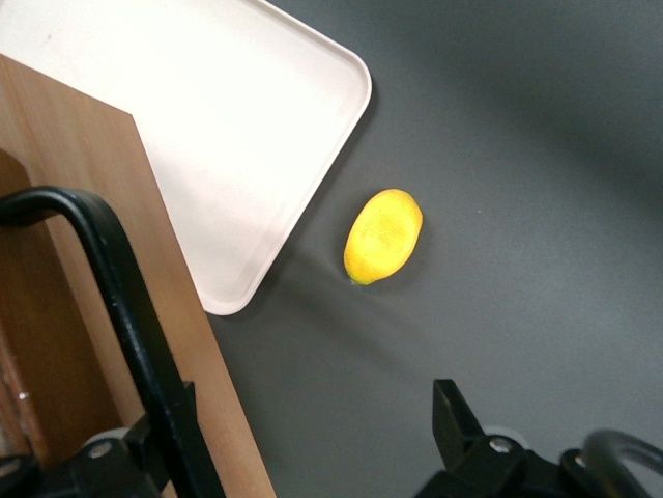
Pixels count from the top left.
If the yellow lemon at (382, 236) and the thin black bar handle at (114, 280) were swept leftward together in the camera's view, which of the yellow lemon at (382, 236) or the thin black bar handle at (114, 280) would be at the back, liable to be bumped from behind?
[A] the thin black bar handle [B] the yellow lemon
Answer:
B
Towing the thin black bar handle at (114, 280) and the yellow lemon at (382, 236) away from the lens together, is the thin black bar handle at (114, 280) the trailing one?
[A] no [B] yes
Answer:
B
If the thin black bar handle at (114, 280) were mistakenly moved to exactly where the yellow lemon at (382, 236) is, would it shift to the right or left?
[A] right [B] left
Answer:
A
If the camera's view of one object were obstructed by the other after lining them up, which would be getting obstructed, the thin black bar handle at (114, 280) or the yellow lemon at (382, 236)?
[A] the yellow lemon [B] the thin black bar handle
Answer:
A
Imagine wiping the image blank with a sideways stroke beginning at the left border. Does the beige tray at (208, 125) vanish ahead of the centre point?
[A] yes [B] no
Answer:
A
